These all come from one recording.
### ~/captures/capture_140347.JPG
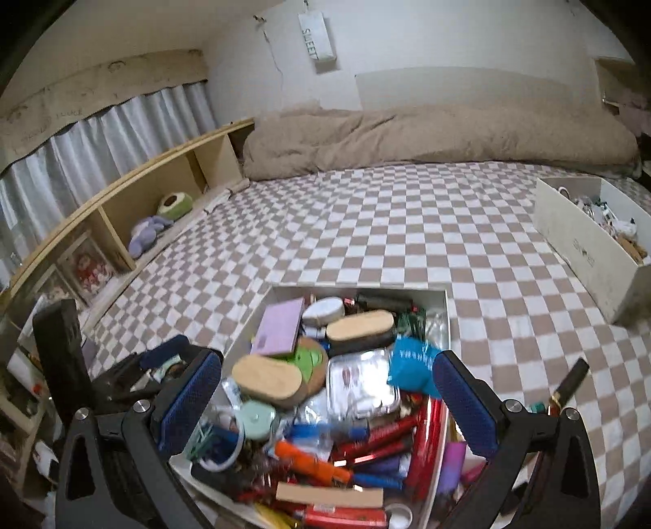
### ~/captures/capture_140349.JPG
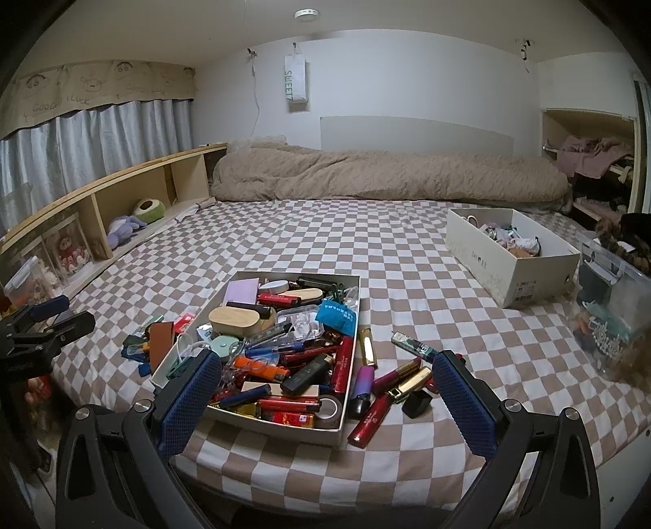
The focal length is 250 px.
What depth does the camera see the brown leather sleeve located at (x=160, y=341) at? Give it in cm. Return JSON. {"result_cm": 34.8}
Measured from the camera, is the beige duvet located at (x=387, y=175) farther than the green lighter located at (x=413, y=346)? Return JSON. {"result": true}
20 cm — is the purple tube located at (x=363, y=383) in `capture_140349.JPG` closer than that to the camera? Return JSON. {"result": false}
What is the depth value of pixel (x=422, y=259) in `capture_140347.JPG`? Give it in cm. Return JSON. {"result_cm": 42.8}
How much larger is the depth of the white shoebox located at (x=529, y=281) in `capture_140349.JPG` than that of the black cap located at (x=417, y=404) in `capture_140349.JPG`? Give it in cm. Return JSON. {"result_cm": 12.9}
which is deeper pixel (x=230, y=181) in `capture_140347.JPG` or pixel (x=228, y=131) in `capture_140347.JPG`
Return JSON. {"result": "pixel (x=230, y=181) in `capture_140347.JPG`"}
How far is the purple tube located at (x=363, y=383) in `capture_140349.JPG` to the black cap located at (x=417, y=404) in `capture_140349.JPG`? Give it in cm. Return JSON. {"result_cm": 8.0}
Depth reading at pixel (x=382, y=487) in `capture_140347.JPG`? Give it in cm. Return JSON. {"result_cm": 16.2}
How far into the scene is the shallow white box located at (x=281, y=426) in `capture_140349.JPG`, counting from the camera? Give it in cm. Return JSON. {"result_cm": 22.9}
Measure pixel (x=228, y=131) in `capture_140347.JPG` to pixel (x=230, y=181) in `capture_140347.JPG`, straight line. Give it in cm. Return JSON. {"result_cm": 25.6}
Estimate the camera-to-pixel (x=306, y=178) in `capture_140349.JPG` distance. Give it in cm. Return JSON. {"result_cm": 112.3}
